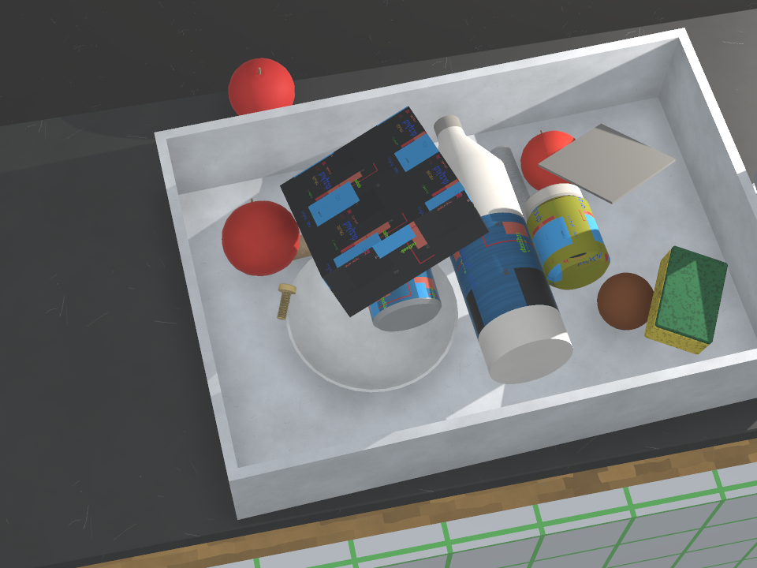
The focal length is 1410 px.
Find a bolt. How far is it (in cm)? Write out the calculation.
Position in the image: (285, 299)
Edge pixels: (285, 319), (287, 284)
Span in pixels = √((287 − 285)² + (319 − 284)²) = 35 px
Real span ≈ 3.7 cm
Distance from the camera = focal length × real span / span in pixels = 1410 × 3.7 / 35 = 149.1 cm
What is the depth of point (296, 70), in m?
2.174
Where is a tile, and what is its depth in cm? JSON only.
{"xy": [606, 163], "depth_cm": 152.4}
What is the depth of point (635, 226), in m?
1.592
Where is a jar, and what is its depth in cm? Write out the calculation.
Position in the image: (565, 237)
Edge pixels: (547, 186), (584, 286)
Span in pixels = √((584 − 547)² + (286 − 186)²) = 107 px
Real span ≈ 11.0 cm
Distance from the camera = focal length × real span / span in pixels = 1410 × 11.0 / 107 = 145.0 cm
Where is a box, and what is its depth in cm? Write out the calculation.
Position in the image: (382, 211)
Edge pixels: (310, 253), (450, 168)
Span in pixels = √((450 − 310)² + (253 − 168)²) = 164 px
Real span ≈ 15.8 cm
Distance from the camera = focal length × real span / span in pixels = 1410 × 15.8 / 164 = 135.8 cm
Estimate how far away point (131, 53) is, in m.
2.053
